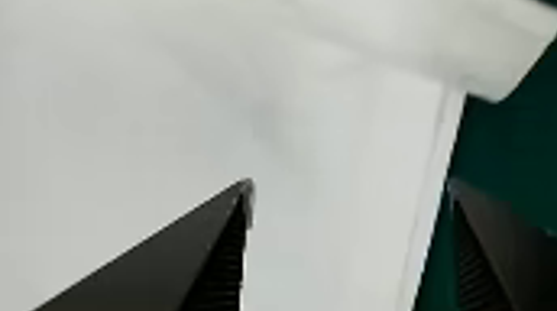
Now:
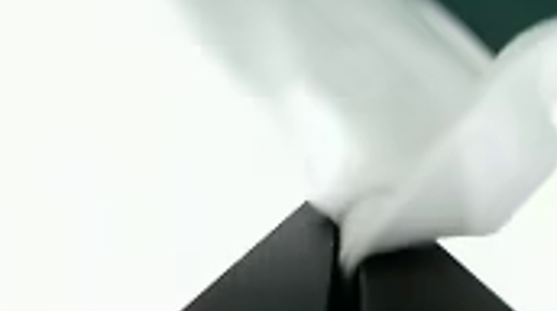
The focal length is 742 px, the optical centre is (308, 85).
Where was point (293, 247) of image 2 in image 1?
on the gripper
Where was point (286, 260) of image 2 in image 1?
on the gripper
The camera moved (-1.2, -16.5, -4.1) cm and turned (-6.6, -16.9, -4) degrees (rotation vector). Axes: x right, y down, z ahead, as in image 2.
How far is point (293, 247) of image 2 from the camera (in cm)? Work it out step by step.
In image 1: it moves with the camera, so can't triangulate
Depth ≈ 12.8 cm
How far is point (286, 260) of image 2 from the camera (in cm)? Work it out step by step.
In image 1: it moves with the camera, so can't triangulate
Depth ≈ 12.2 cm
